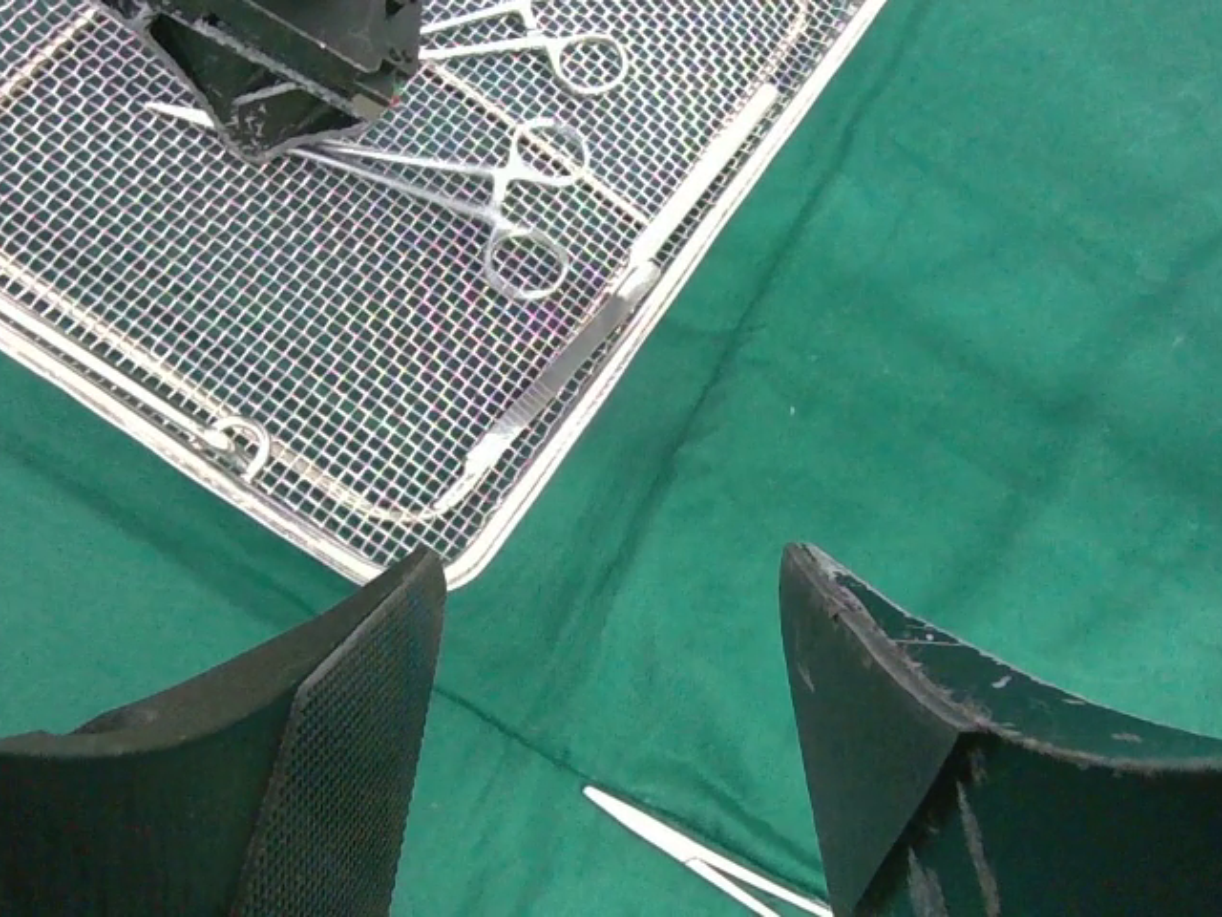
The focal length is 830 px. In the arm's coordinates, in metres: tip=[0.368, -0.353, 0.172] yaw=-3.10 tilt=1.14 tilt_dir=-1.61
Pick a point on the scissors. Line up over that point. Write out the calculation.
Scissors: pixel (545, 42)
Where the gripper would land: (533, 622)
Error right in the picture ≈ -0.005 m
Error up in the picture ≈ 0.228 m
Picture right, in the arm's axes = (cos(yaw), sin(yaw)) = (cos(-3.10), sin(-3.10)) = (-0.999, -0.042)
Picture up, in the arm's axes = (-sin(yaw), cos(yaw)) = (0.042, -0.999)
Move = error right × picture right + error up × picture up = -0.005 × (-0.999, -0.042) + 0.228 × (0.042, -0.999) = (0.015, -0.228) m
Target = tip + move = (0.368, -0.353) + (0.015, -0.228) = (0.383, -0.581) m
Length of the move = √(0.015² + (-0.228)²) = 0.228 m
Lined up to begin with (within 0.02 m)? 0.228 ≥ 0.02, so no
